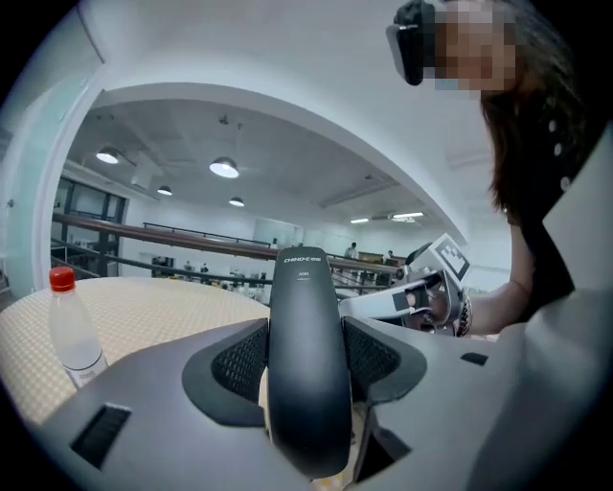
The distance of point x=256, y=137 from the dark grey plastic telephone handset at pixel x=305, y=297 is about 13ft.
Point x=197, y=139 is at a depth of 9ft.
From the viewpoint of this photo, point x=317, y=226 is 21ft away.
